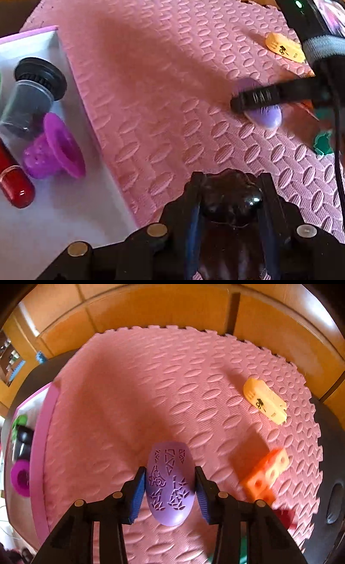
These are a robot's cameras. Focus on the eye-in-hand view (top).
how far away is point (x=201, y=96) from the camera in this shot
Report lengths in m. 0.302 m
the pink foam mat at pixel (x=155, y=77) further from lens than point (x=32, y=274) yes
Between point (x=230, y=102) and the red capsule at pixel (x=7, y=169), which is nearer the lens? the red capsule at pixel (x=7, y=169)
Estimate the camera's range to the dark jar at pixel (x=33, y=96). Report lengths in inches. 7.8 in
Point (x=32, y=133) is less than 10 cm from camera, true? no
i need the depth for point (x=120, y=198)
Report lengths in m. 0.189 m
